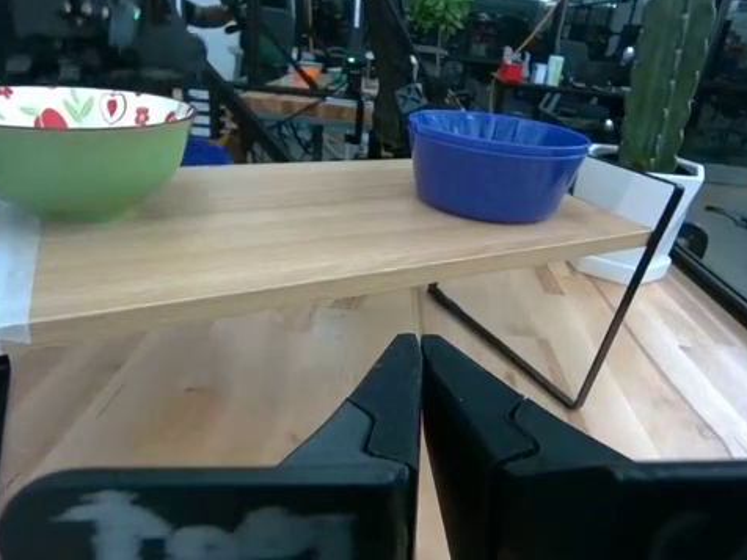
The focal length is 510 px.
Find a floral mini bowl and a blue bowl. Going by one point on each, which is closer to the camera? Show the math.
Floral mini bowl: pixel (68, 151), depth ≈ 21.4 cm
Blue bowl: pixel (487, 185), depth ≈ 31.0 cm
Depths: 21.4 < 31.0
Answer: floral mini bowl
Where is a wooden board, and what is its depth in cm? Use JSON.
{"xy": [270, 236], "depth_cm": 26.6}
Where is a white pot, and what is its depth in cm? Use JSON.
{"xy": [620, 190], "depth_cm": 56.1}
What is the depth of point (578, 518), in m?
0.041
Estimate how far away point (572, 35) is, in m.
3.793
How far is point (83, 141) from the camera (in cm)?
21.4
